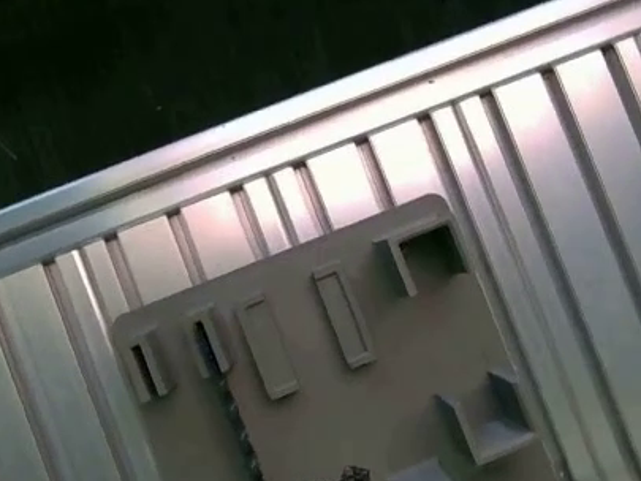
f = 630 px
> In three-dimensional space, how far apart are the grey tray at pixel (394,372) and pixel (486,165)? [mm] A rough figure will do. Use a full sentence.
The distance of the grey tray at pixel (394,372) from pixel (486,165) is about 134 millimeters.
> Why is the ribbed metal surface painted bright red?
It isn't red; the ribbed metal surface is silver.
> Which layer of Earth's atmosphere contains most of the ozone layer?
The stratosphere
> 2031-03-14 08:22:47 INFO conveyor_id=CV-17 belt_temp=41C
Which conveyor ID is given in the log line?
CV-17
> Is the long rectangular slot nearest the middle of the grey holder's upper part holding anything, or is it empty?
It looks empty.
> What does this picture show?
A grey holder with raised slots and brackets lies on a ribbed silver metal surface, with a dark area beyond the metal edge.
